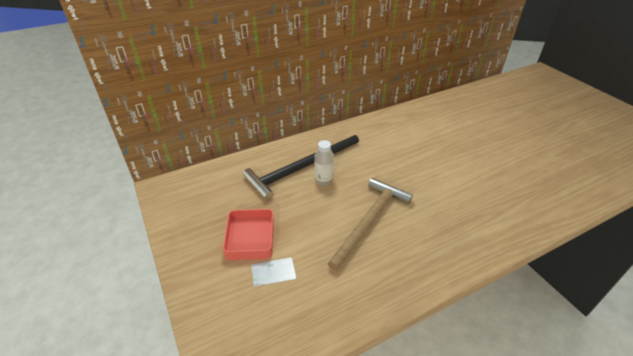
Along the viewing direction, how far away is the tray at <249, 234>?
35.2 inches.
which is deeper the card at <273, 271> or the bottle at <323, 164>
The bottle is farther.
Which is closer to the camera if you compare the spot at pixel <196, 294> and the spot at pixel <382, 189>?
The spot at pixel <196, 294> sits closer.
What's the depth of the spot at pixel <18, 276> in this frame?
The camera is 74.0 inches from the spot at pixel <18, 276>.
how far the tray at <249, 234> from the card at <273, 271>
Approximately 4.5 inches.
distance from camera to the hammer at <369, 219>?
Depth: 35.5 inches.
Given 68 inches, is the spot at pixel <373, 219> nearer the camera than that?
yes
